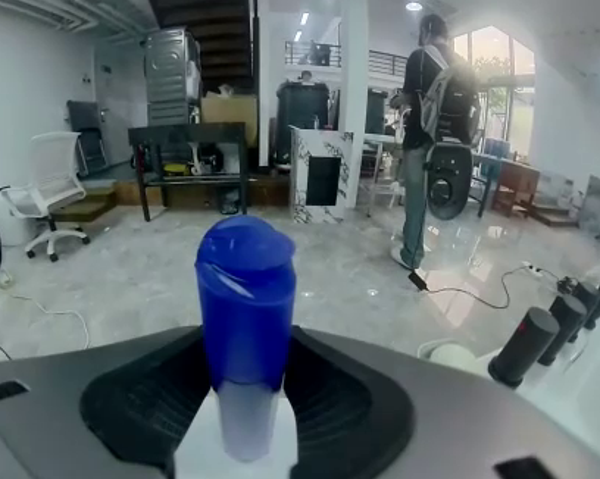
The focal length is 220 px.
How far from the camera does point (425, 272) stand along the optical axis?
145.1 cm

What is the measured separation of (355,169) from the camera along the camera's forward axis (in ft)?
7.488

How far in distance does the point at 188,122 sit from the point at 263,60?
3.523 feet

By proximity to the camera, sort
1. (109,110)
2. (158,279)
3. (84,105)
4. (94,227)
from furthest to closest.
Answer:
1. (109,110)
2. (84,105)
3. (94,227)
4. (158,279)

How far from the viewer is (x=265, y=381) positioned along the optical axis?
81 mm

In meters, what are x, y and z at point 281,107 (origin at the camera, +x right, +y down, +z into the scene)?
(-0.158, -1.441, 2.205)

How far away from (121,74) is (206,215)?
12.350 ft

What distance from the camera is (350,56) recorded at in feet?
5.779

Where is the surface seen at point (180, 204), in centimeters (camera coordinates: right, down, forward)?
(-132.3, -37.6, 221.7)

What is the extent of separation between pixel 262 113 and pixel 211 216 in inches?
48.68

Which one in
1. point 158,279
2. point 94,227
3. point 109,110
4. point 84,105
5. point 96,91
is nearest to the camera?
point 158,279

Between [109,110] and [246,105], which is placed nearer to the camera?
[246,105]

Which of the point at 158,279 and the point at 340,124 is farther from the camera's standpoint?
the point at 340,124

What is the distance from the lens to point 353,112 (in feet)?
6.598

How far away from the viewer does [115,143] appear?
2.985 meters

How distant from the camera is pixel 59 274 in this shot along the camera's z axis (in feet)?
3.108

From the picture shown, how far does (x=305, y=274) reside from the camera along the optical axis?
1343mm

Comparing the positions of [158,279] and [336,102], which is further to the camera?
[336,102]

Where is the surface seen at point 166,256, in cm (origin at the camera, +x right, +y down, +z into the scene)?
(-90.2, 13.1, 135.2)

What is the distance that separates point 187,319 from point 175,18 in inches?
140.32

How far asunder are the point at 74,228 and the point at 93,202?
2.050 feet

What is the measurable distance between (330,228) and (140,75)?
16.248ft

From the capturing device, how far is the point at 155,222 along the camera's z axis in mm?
1798
